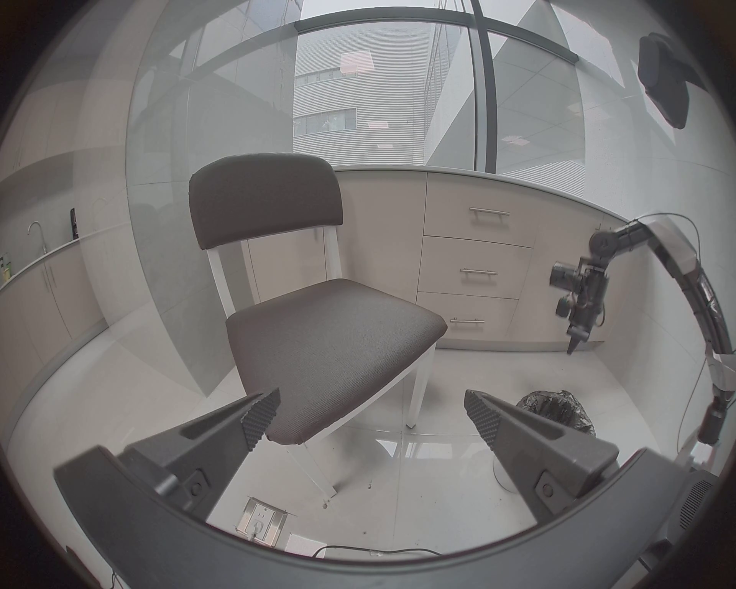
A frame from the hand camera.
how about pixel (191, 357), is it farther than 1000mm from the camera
Nope.
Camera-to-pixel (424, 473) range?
Roughly 448mm.
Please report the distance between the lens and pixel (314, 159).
Roughly 471mm.
